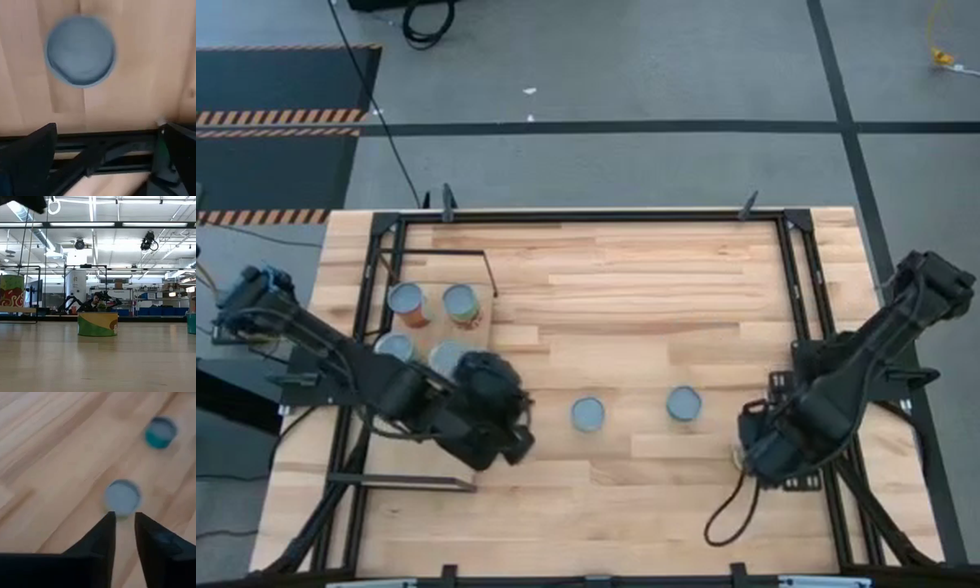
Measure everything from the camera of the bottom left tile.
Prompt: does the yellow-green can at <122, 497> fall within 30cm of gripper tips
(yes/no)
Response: Yes.

